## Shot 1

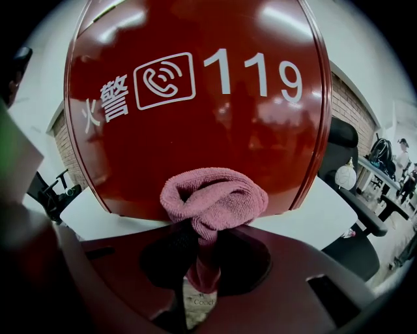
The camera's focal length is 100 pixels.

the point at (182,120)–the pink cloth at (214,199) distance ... 6.7 cm
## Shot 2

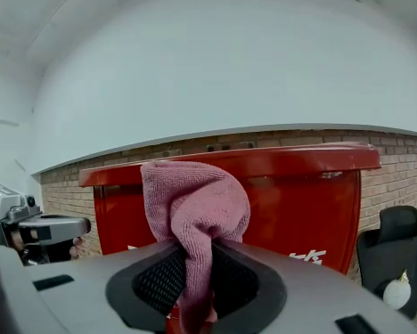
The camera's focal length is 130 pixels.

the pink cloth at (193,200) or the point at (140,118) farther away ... the point at (140,118)
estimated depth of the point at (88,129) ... 64.3 cm
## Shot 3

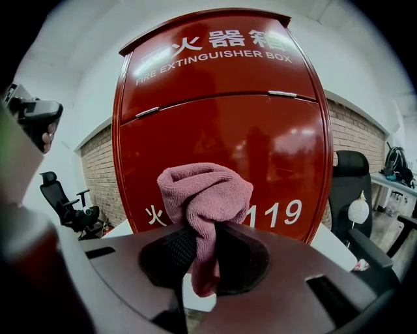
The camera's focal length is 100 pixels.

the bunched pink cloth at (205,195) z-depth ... 8.6 cm
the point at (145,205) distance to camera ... 12.9 cm
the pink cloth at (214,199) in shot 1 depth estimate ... 8.3 cm
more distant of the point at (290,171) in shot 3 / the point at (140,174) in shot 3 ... the point at (140,174) in shot 3
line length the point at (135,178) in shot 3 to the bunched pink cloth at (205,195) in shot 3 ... 11.0 cm
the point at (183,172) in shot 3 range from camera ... 9.7 cm
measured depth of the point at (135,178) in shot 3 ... 12.5 cm
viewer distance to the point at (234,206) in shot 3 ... 8.6 cm
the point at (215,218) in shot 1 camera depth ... 7.7 cm
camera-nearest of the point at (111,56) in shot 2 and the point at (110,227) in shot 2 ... the point at (110,227) in shot 2
